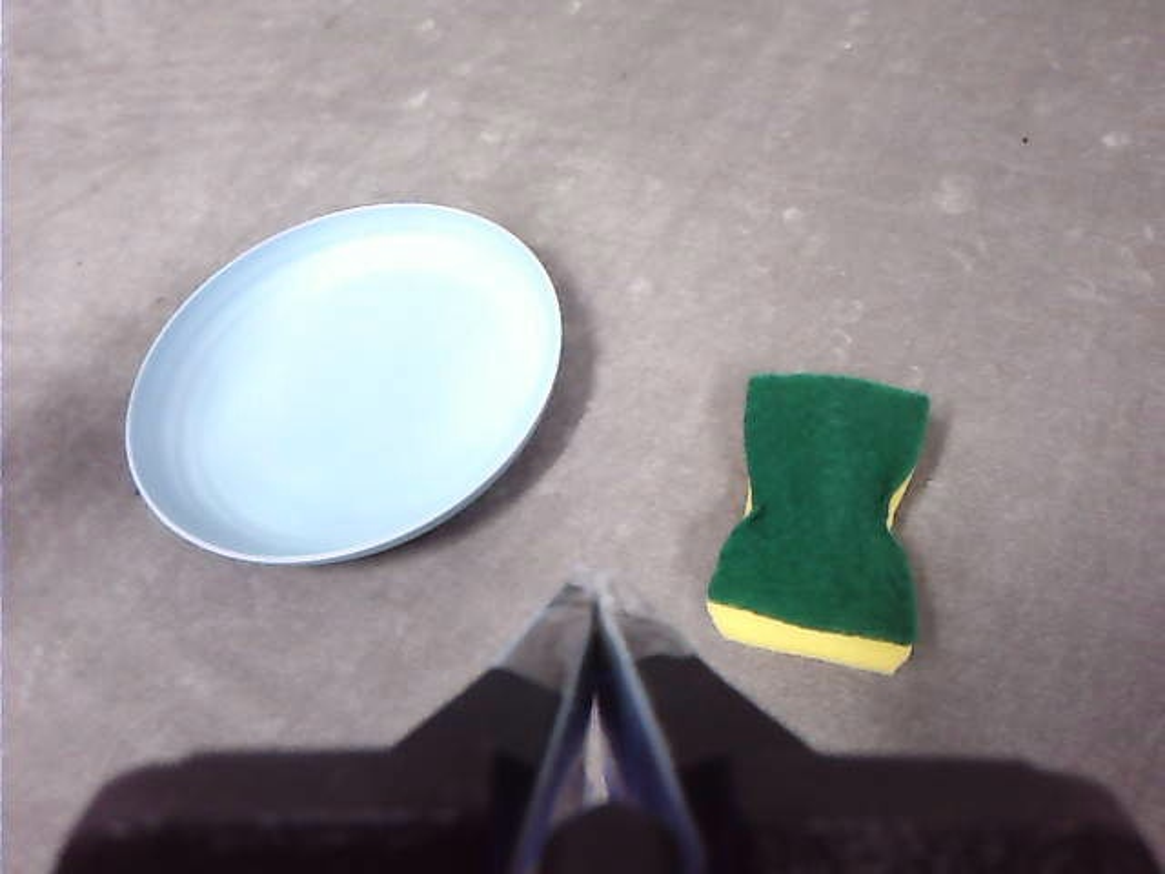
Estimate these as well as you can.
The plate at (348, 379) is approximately 0.197 meters in width.
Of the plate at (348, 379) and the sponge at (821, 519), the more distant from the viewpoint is the plate.
